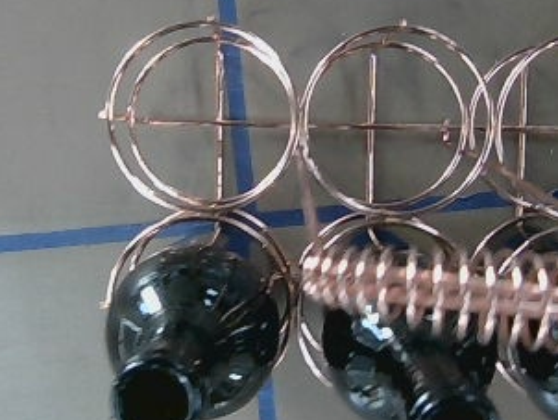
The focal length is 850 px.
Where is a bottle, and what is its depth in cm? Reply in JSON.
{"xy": [191, 311], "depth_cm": 30.2}
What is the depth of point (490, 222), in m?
0.499
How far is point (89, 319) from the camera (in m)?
0.504
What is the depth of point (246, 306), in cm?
32.7
